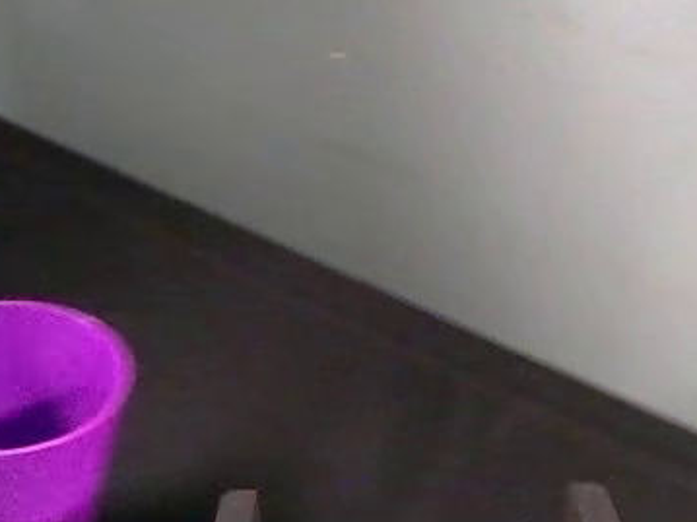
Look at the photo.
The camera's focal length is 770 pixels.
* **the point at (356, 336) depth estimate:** 41.0 cm
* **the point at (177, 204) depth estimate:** 47.4 cm
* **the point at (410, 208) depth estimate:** 76.5 cm
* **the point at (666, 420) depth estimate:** 40.7 cm
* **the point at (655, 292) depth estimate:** 69.1 cm
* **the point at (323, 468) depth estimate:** 34.0 cm
